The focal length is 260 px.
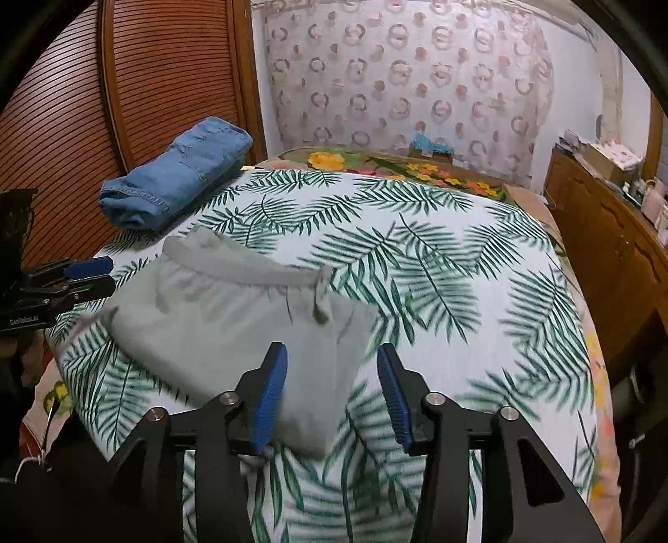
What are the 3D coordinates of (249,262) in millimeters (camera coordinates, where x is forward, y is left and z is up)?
(235, 76, 22)

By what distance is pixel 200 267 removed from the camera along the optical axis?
21.8 cm

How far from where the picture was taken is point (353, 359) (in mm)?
173

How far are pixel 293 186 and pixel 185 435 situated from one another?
14.94 inches

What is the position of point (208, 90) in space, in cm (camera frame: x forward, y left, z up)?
(82.8, 55.1, 87.5)

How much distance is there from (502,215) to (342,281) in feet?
0.884

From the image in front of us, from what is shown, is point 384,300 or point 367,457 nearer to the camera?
point 367,457

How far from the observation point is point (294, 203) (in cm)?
34.3

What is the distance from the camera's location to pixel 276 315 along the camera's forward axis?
193 mm

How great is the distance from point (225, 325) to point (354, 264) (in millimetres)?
130

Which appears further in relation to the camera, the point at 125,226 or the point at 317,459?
the point at 125,226

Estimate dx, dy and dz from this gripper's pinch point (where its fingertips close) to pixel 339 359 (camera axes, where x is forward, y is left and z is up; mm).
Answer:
(43, -4, -13)

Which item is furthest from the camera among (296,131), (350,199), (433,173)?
(296,131)

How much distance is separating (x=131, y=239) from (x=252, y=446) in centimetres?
42.1

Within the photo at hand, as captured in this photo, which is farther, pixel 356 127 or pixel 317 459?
pixel 356 127

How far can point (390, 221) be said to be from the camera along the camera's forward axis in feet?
0.984

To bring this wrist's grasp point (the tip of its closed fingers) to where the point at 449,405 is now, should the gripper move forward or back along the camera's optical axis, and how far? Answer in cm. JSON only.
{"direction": "back", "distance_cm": 5.5}

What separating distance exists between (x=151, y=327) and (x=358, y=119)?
6.913 ft

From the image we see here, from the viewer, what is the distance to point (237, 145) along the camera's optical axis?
38.6 centimetres

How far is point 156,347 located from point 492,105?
7.107 feet

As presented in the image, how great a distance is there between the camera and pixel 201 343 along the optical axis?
0.168 meters

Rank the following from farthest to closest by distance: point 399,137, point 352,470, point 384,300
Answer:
point 399,137 → point 384,300 → point 352,470

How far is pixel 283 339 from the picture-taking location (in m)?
0.179

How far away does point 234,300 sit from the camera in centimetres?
19.8

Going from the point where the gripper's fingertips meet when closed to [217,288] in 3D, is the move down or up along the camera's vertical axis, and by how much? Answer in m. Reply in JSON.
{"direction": "up", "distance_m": 0.034}

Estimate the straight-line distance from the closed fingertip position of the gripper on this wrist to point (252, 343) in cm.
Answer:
7.0

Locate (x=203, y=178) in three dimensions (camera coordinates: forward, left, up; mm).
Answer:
(334, 191, 160)
